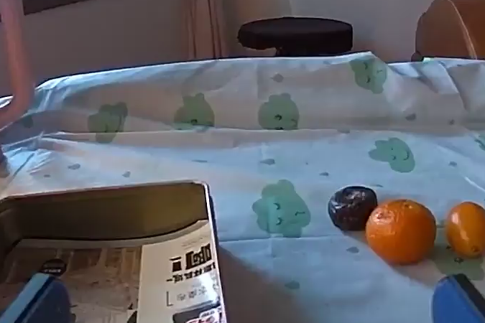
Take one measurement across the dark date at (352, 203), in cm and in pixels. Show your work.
True size ≈ 3.6 cm
Edges: (338, 229), (362, 186)
Size in pixels = √((362 - 338)² + (229 - 186)²) = 49 px
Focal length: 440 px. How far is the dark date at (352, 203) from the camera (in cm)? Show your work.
Distance from the camera = focal length × true size / size in pixels = 440 × 3.6 / 49 = 32.3 cm
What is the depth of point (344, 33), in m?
2.124
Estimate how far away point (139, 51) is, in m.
2.002
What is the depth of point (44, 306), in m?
0.095
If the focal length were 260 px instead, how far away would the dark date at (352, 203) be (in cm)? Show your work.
Distance from the camera = focal length × true size / size in pixels = 260 × 3.6 / 49 = 19.1 cm
